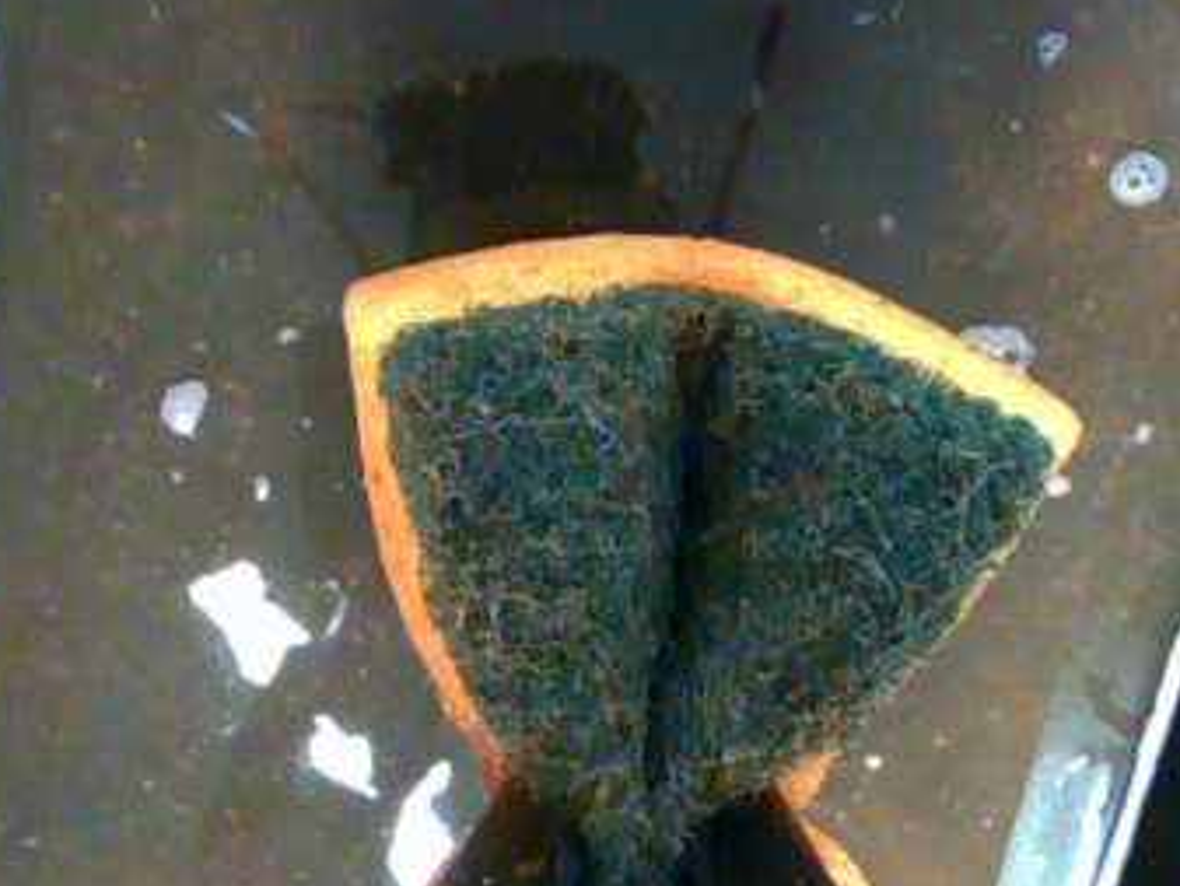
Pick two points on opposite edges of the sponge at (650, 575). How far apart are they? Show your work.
Physical size ≈ 4.6 cm
Endpoints: (354, 367), (861, 724)
Size in the image = sqrt((861 - 354)^2 + (724 - 367)^2) = 620 px
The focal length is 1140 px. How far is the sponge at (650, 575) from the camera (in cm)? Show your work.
Distance from the camera = focal length * physical size / size in the image = 1140 * 4.6 / 620 = 8.5 cm
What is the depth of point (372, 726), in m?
0.153
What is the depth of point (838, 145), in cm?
14.4
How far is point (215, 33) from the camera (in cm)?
13.3
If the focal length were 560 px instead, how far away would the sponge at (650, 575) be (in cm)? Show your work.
Distance from the camera = focal length * physical size / size in the image = 560 * 4.6 / 620 = 4.2 cm
